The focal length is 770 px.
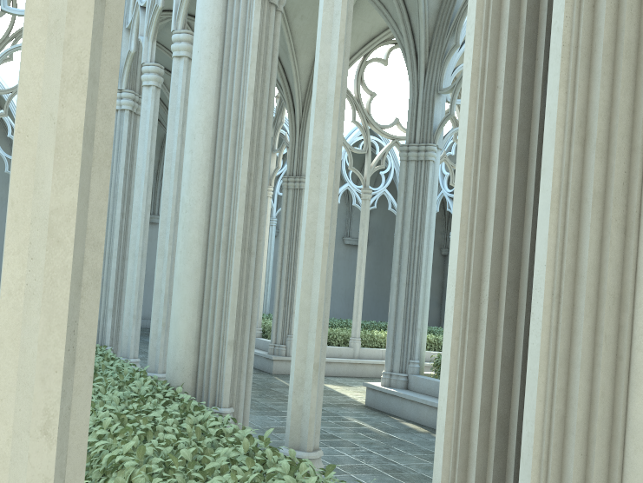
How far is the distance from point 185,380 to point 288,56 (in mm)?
11164

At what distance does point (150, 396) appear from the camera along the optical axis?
4.95 meters

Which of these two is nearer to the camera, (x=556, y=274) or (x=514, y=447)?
(x=556, y=274)

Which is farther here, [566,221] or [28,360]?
[566,221]

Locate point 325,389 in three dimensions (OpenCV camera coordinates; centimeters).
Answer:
(8, 263, 1361)

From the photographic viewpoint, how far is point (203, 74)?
5676 millimetres

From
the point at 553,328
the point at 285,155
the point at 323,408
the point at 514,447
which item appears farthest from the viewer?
the point at 285,155

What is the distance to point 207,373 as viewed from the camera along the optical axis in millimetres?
5498

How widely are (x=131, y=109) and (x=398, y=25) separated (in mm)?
4723

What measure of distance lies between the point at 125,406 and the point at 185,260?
4.22 feet

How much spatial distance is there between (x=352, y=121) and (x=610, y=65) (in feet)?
48.8

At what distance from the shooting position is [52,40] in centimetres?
157

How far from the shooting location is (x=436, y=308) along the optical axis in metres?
32.7

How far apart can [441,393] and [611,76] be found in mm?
1094

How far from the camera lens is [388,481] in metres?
7.03

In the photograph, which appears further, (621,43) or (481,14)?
(481,14)

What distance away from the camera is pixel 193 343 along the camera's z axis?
5.54 metres

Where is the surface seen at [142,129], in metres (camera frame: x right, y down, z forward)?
(-1.98, -1.23, 8.50)

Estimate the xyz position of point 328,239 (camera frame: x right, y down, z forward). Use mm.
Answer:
(37, -11, 4242)

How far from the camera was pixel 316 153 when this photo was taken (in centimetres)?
429

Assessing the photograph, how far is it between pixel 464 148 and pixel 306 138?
13619 mm

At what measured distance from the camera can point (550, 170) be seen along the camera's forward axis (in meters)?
2.20

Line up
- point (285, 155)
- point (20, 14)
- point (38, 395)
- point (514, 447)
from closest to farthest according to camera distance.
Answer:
point (38, 395)
point (514, 447)
point (20, 14)
point (285, 155)
